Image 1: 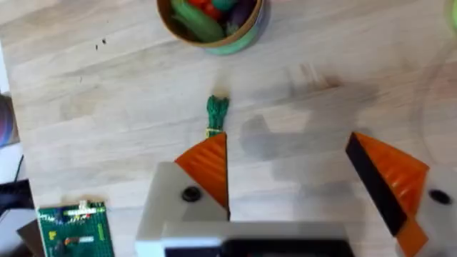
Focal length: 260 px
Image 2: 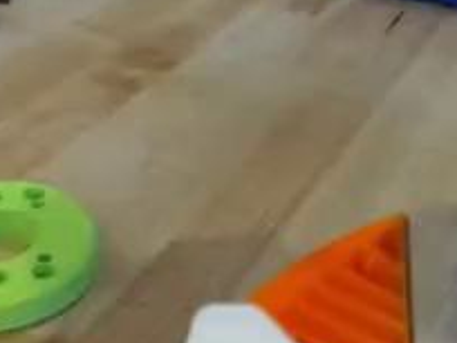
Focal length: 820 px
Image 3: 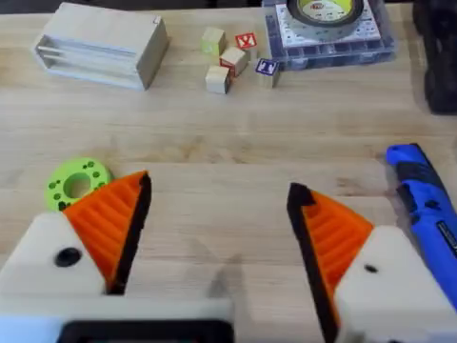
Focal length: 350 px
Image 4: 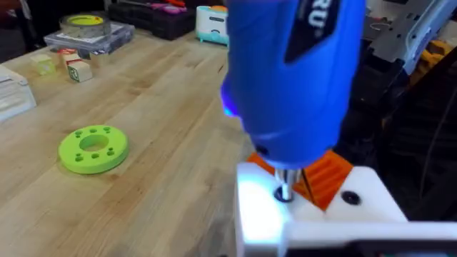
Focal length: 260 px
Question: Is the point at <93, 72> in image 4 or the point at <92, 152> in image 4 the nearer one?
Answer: the point at <92, 152> in image 4

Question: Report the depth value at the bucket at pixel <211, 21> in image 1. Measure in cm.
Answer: approximately 35.5 cm

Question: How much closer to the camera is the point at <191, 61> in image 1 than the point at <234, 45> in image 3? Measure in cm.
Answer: 15.0 cm

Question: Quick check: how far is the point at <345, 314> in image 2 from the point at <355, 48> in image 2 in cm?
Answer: approximately 48.6 cm

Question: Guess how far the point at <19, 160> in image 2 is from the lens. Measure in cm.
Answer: approximately 48.2 cm

